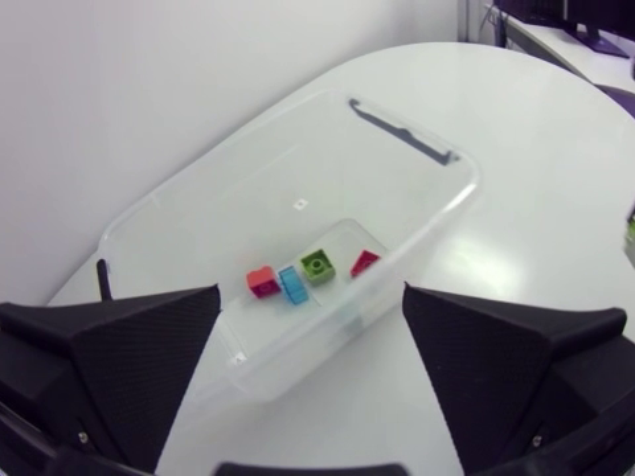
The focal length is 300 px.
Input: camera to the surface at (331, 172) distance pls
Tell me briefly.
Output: The camera is 33.9 centimetres from the surface at (331, 172).
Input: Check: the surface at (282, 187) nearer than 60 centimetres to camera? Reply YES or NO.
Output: YES
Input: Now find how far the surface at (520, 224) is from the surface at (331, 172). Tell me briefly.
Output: Roughly 26.7 centimetres.
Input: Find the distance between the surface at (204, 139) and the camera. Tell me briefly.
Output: I'd say 55.4 centimetres.
